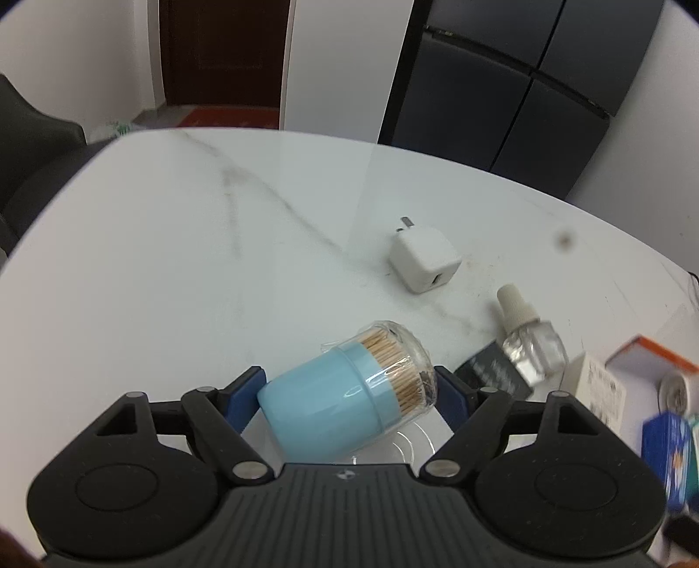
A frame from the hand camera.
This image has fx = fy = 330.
Prompt: Write the position of the white cube charger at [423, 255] relative to the camera as x, y, z, in inches, using the axes x right, y down, z forward.
Response: (2.2, -1.4, 9.6)

Prompt: How is the light blue jar positioned relative to the camera? Give its x, y, z in inches, where the axes are x right, y down, z forward.
Response: (0.4, 1.2, 4.7)

